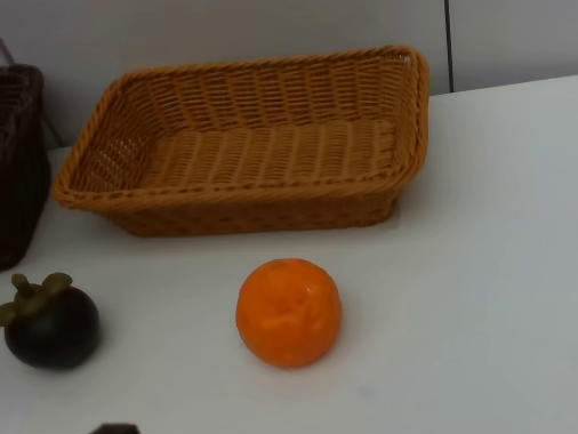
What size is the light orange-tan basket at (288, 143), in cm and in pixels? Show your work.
Real span: about 28.3 cm
Opposite edges: (65, 165), (427, 131)
Apparent span = sqrt((427 - 65)^2 + (165 - 131)^2) = 364 px
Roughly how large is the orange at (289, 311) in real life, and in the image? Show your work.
Real span: about 7.3 cm
Opposite edges: (289, 259), (289, 368)
Apparent span = 368 - 259 = 109 px
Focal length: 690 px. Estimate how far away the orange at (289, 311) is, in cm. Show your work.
Distance = focal length * real span / apparent span = 690 * 7.3 / 109 = 46.2 cm
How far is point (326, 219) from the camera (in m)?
0.553
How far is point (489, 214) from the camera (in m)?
0.554
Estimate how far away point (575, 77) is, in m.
0.666
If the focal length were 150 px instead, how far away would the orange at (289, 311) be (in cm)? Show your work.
Distance = focal length * real span / apparent span = 150 * 7.3 / 109 = 10.0 cm
